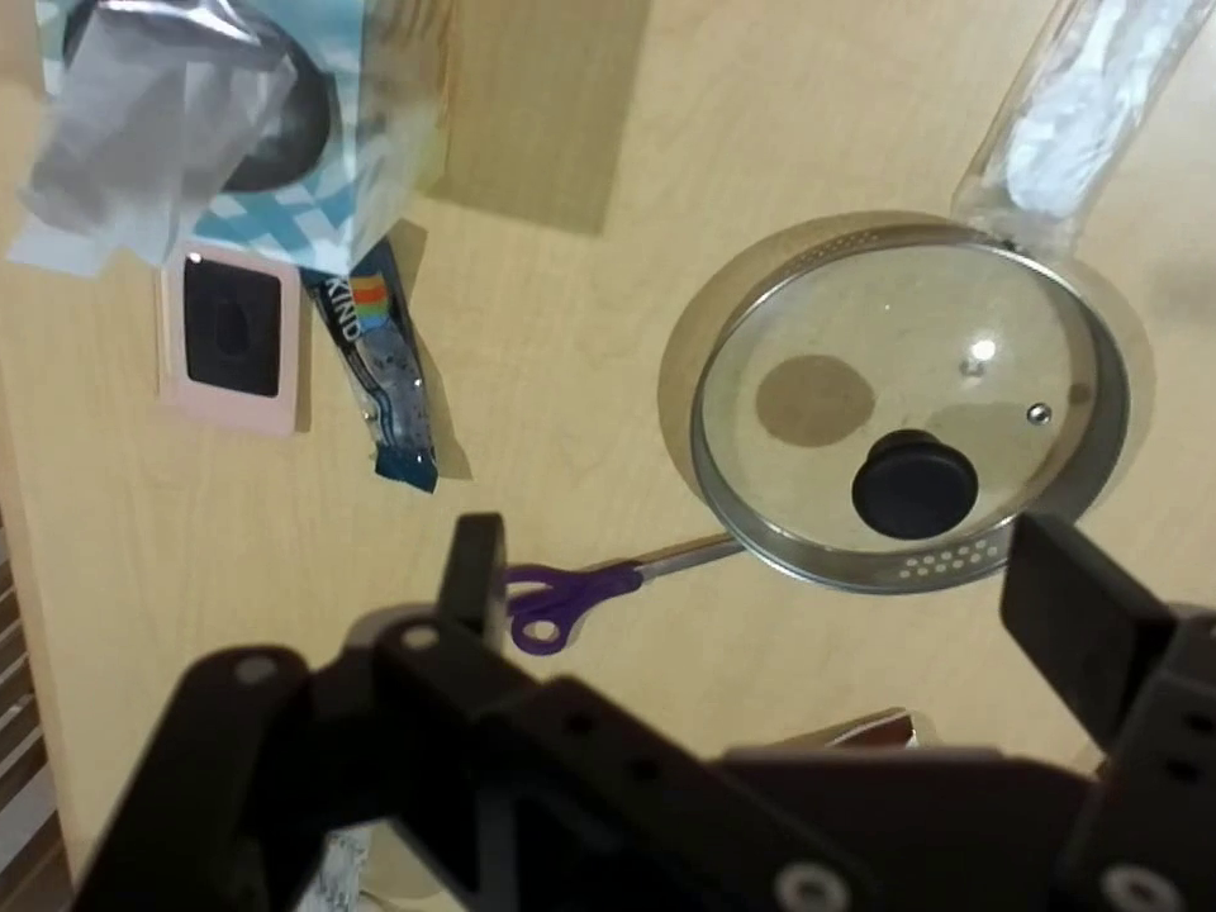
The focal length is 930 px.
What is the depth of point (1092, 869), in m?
0.072
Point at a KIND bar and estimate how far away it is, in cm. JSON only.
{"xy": [359, 299], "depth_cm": 46.9}
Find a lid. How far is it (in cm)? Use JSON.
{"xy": [978, 362], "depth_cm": 46.5}
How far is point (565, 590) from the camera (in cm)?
57.8
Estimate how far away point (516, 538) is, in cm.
57.3
